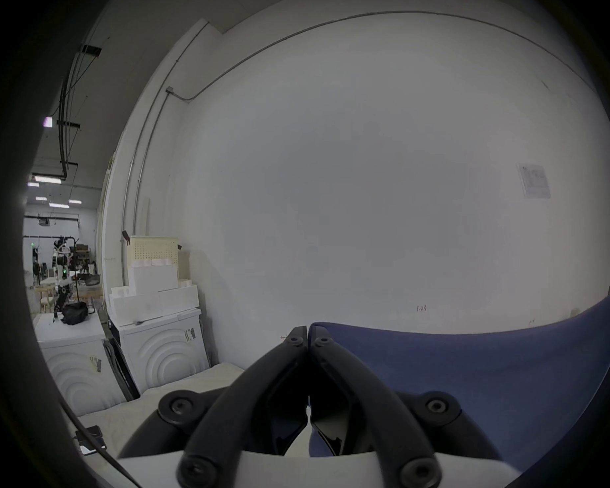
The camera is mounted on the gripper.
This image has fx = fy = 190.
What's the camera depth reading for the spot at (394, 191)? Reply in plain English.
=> In camera coordinates, the spot at (394, 191) has a depth of 67.2 cm.
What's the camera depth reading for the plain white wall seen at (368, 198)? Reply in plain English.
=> In camera coordinates, the plain white wall seen at (368, 198) has a depth of 72.0 cm.
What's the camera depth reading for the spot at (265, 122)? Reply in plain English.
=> In camera coordinates, the spot at (265, 122) has a depth of 97.9 cm.
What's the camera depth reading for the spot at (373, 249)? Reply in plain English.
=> In camera coordinates, the spot at (373, 249) has a depth of 71.0 cm.
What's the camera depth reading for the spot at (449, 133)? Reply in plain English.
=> In camera coordinates, the spot at (449, 133) has a depth of 55.0 cm.
